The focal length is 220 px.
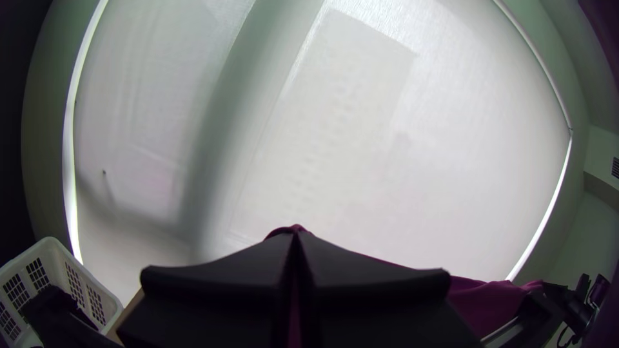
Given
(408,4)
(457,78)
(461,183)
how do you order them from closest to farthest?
(408,4), (457,78), (461,183)

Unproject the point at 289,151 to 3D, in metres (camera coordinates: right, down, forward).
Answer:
(-0.010, -0.054, 0.444)

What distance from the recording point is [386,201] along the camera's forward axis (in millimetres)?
478

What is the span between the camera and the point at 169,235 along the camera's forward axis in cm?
50.9

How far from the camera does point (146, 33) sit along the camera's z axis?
0.347 m

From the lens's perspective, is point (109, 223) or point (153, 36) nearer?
point (153, 36)

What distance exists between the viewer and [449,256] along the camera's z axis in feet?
1.762

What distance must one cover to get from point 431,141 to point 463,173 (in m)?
0.145

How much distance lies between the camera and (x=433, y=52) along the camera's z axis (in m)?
0.366

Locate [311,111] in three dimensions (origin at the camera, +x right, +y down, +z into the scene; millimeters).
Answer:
(33, -130, 419)

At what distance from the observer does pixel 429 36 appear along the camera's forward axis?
0.354 m

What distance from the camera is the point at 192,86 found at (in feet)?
1.303

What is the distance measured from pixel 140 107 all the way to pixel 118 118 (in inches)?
3.07

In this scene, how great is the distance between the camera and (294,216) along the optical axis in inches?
19.30

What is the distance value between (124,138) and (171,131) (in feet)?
0.491

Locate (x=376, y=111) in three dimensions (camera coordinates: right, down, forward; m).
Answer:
(0.168, -0.135, 0.416)

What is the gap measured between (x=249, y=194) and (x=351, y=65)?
0.343m

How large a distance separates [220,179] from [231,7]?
37.4cm

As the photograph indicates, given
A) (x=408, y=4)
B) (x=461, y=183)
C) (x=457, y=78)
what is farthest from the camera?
(x=461, y=183)

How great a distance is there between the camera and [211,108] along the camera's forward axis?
1.356 ft

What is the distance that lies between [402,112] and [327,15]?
0.829 ft

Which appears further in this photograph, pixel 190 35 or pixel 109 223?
pixel 109 223

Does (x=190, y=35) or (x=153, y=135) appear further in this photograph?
(x=153, y=135)
